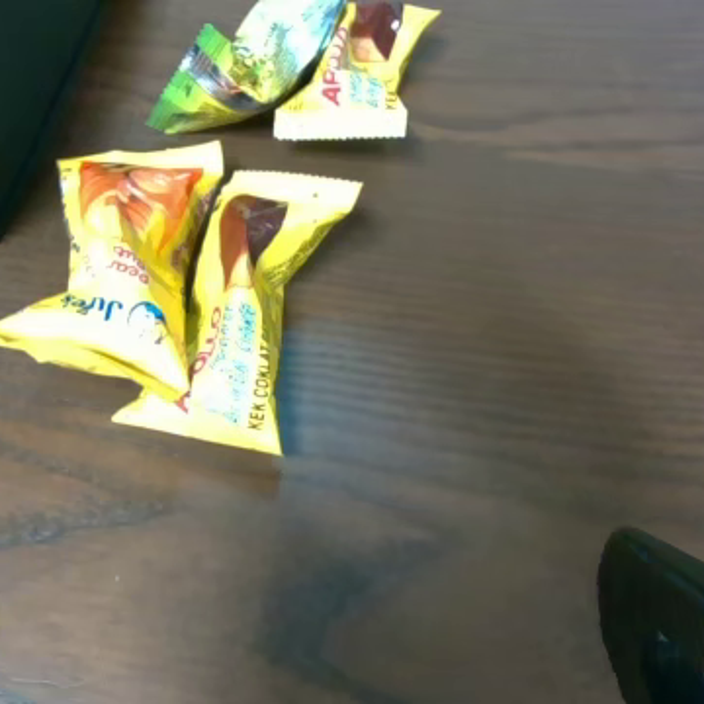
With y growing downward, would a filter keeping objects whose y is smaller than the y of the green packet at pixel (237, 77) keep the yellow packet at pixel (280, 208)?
No
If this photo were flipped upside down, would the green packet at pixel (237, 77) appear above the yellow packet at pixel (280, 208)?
No
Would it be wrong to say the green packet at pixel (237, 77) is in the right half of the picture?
Yes
